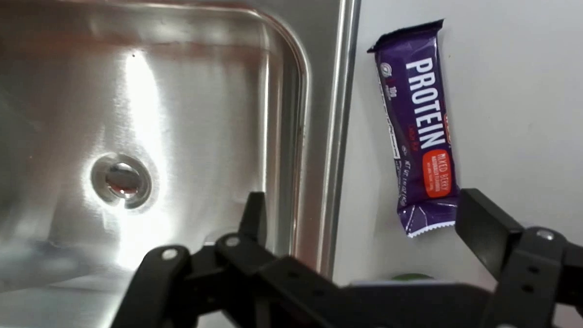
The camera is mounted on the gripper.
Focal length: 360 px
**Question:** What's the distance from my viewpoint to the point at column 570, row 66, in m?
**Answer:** 0.290 m

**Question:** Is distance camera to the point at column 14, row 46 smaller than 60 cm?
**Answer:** yes

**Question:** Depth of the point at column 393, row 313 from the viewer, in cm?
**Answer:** 8.7 cm

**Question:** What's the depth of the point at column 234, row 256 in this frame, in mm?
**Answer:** 109 mm

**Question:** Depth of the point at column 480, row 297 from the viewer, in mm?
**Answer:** 91 mm

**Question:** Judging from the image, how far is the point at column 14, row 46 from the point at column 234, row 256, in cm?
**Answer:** 39.1 cm

